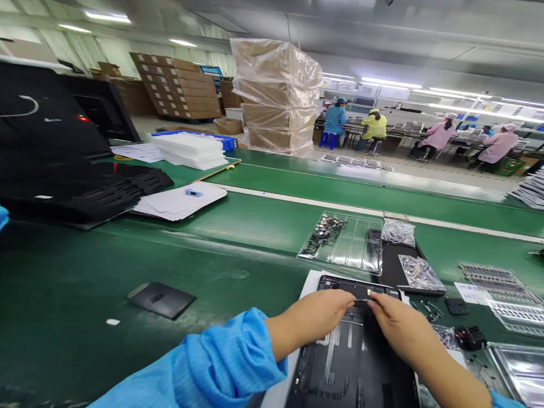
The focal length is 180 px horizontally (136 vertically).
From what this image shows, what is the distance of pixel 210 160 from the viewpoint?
3.252 feet

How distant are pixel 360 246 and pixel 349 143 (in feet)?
15.776

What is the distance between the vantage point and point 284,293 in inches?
15.98

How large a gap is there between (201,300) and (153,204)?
0.463 m

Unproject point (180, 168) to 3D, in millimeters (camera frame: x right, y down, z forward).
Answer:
(-407, -221, 1003)

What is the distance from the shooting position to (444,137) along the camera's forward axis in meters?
2.736

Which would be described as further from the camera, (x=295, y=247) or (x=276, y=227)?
(x=276, y=227)

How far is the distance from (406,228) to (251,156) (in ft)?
4.220

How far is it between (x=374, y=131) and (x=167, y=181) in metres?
3.824

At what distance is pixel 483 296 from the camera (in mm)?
303

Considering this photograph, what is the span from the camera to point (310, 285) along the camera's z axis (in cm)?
35.1

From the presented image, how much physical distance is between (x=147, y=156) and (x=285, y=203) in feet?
2.679

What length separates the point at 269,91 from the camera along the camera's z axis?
104.9cm

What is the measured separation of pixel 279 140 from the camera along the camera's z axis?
1.287 m

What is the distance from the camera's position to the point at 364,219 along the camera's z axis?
1.894 ft

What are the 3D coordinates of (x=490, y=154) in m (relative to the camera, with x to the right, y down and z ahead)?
(4.595, -1.428, 2.548)

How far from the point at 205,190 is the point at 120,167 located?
64.7 cm

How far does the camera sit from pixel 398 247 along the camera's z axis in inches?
18.10

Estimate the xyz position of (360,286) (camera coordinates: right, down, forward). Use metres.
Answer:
(0.176, 0.227, 0.328)
